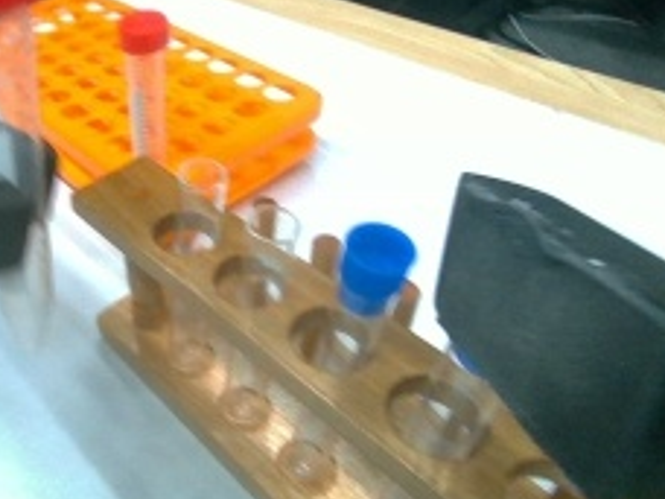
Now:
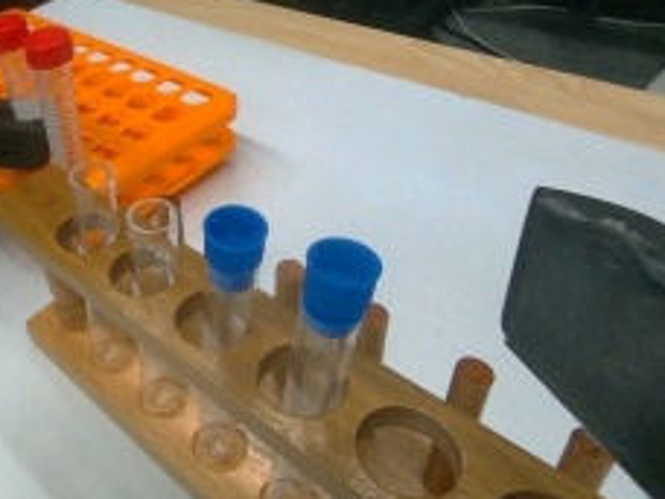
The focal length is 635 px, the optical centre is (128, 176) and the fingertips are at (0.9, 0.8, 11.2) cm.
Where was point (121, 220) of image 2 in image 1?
[227, 222]
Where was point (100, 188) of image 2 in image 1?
[207, 187]
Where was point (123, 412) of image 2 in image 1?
[199, 418]
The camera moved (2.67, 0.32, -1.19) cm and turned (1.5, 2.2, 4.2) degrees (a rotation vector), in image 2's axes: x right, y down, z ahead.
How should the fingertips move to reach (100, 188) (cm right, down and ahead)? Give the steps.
Same point in image 1: (207, 187)
Lens distortion: small
With the camera's turn undone = (207, 187) rotated by (-1.5, -2.2, -4.2) degrees = (184, 199)
Parallax in x = 184 - 100 = 84 px
Pixels from centre = 184 - 128 = 56 px
Depth = (focal length * move right - pixels from centre * move ahead) / parallax = (635 * 2.67 - 56 * (-1.19)) / 84 = (1695.45 - (-66.64)) / 84 = 1762.09 / 84 = 21.0 cm
Right of the camera = (x - centre x) * depth / focal length = (100 - 128) * 21.0 / 635 = -0.9 cm
Down from the camera = (y - centre y) * depth / focal length = (188 - 176) * 21.0 / 635 = 0.4 cm
From the fingertips = (right, down, depth) - fingertips = (-0.9, 0.4, 21.0) - (0.9, 0.8, 11.2) = (-1.8, -0.4, 9.8) cm
Between the fingers? no
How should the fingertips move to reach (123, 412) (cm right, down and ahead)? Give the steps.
Same point in image 1: (199, 418)
Lens distortion: small
With the camera's turn undone = (199, 418) rotated by (-1.5, -2.2, -4.2) degrees = (193, 431)
Parallax in x = 193 - 123 = 70 px
Pixels from centre = 193 - 128 = 65 px
Depth = (focal length * move right - pixels from centre * move ahead) / parallax = (635 * 2.67 - 65 * (-1.19)) / 70 = (1695.45 - (-77.35)) / 70 = 1772.8 / 70 = 25.3 cm
Right of the camera = (x - centre x) * depth / focal length = (123 - 128) * 25.3 / 635 = -0.2 cm
Down from the camera = (y - centre y) * depth / focal length = (412 - 176) * 25.3 / 635 = 9.4 cm
From the fingertips = (right, down, depth) - fingertips = (-0.2, 9.4, 25.3) - (0.9, 0.8, 11.2) = (-1.1, 8.6, 14.1) cm
Between the fingers? no
